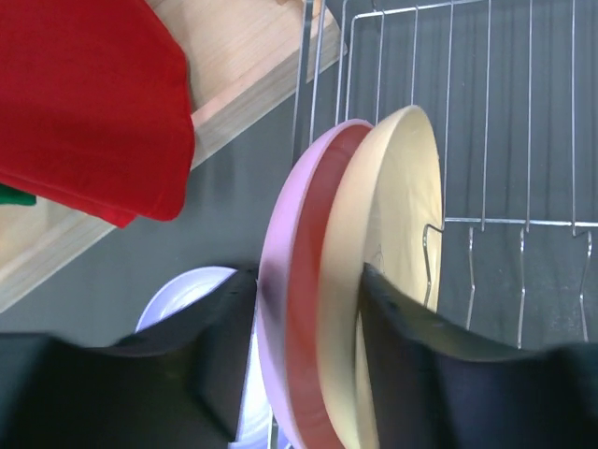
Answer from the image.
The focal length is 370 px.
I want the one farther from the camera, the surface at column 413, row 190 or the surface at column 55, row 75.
the surface at column 55, row 75
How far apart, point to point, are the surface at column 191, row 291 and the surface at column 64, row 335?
0.211 metres
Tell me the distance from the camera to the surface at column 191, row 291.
0.384 metres
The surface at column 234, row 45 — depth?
0.416 metres
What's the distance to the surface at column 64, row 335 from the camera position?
0.458 metres
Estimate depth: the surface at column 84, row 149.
0.237 metres
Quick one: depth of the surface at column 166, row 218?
0.309 metres
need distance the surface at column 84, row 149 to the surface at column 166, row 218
0.089 metres
